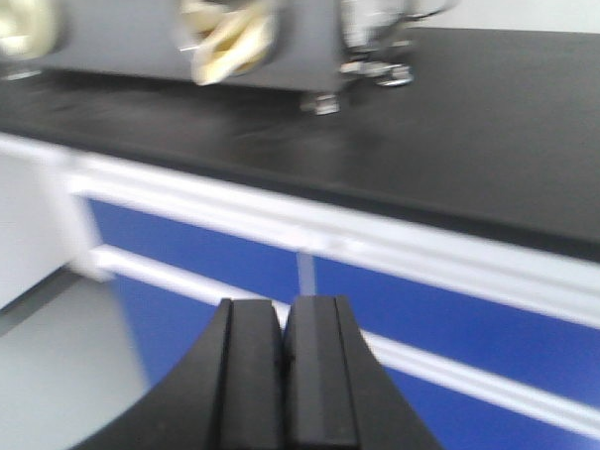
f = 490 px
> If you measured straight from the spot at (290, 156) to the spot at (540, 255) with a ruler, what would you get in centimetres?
27.8
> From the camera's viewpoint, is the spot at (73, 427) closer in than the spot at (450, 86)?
no
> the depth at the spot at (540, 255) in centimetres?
44.1
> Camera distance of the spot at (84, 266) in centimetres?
155.3
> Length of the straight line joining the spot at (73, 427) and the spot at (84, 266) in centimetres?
54.9
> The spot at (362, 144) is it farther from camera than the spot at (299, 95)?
no
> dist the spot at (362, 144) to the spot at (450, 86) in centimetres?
23.9
